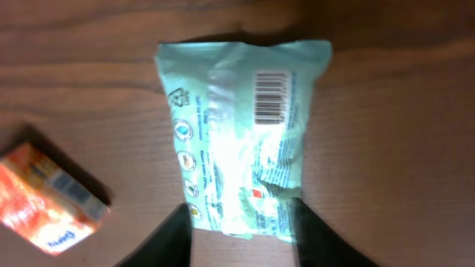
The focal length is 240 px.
The TCP must translate sideways to align with the little orange packet located at (52, 211), by 12.3 cm left.
From the fingertips, the distance to the teal packet located at (238, 84) comes to 5.5 cm.
The little orange packet located at (52, 211) lies ahead of the gripper tips, along the gripper axis, by 5.1 cm.
